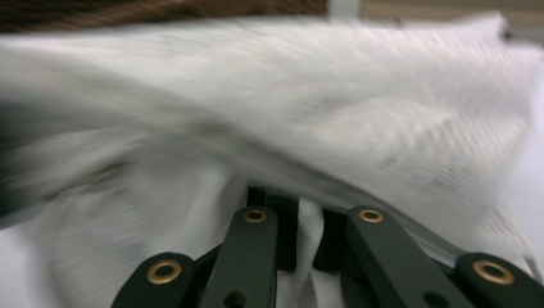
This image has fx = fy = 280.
(1) How far apart, point to point, are the surface at (240, 223) and the surface at (322, 259)?
Solution: ~1.1in
(2) Which one is deeper in the image, the surface at (240, 223) or the surface at (85, 25)?
Solution: the surface at (85, 25)
(3) distance from camera to the surface at (180, 14)?
Solution: ~7.7in
(4) At what distance from the camera does the surface at (299, 207) appear?
Solution: ~3.2in
(5) In this picture, how far from the camera is the surface at (322, 259)?
Solution: ~3.1in
(6) Is the camera more than 4.4in away from the surface at (257, 223)? Return a boolean.
Solution: false
